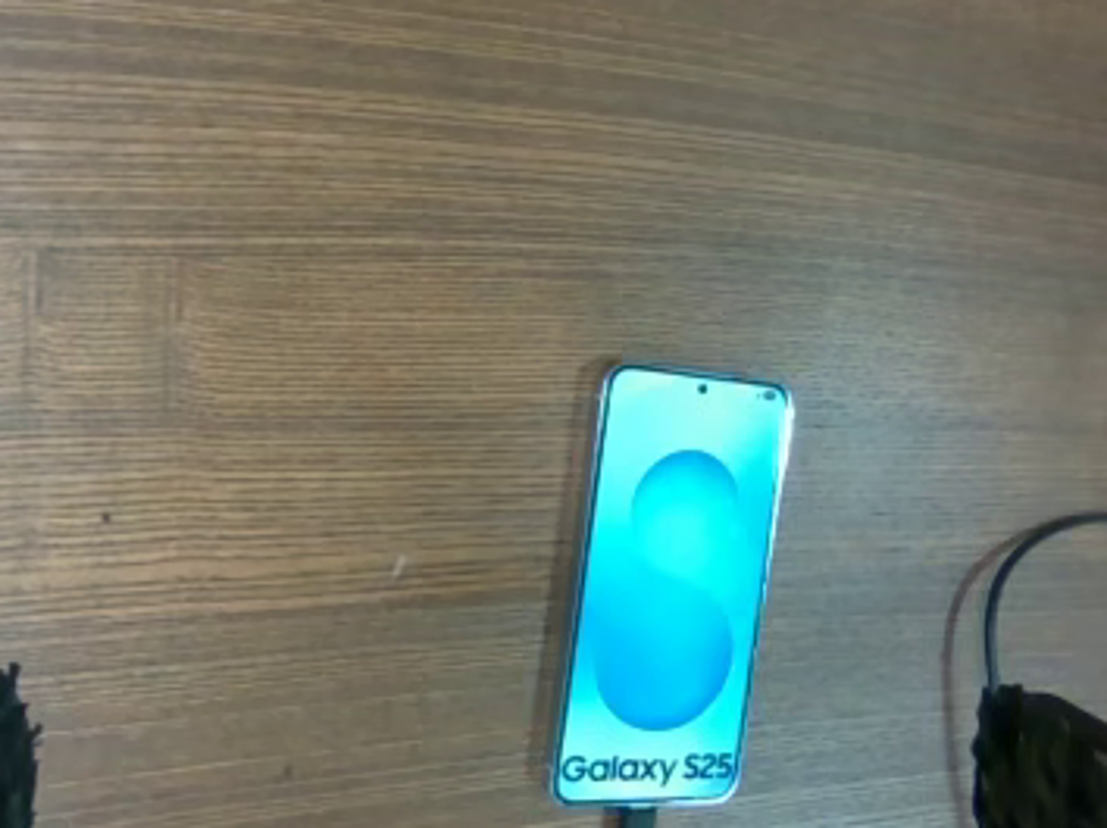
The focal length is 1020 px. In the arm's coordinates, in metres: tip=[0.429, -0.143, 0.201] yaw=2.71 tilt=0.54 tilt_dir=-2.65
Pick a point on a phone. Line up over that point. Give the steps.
Phone: pixel (692, 426)
Going straight down, the gripper lands at: (269, 471)
Gap right in the picture ≈ 0.134 m
Gap up in the picture ≈ 0.012 m
Picture right, in the arm's axes = (cos(yaw), sin(yaw)) = (cos(2.71), sin(2.71)) = (-0.908, 0.418)
Picture up, in the arm's axes = (-sin(yaw), cos(yaw)) = (-0.418, -0.908)
Move = gap right · picture right + gap up · picture up = 0.134 · (-0.908, 0.418) + 0.012 · (-0.418, -0.908) = (-0.127, 0.045) m
Target = tip + move = (0.429, -0.143) + (-0.127, 0.045) = (0.302, -0.098) m
Length of the move = √((-0.127)² + 0.045²) = 0.135 m
Already lined up (within 0.02 m)? 0.135 ≥ 0.02, so no
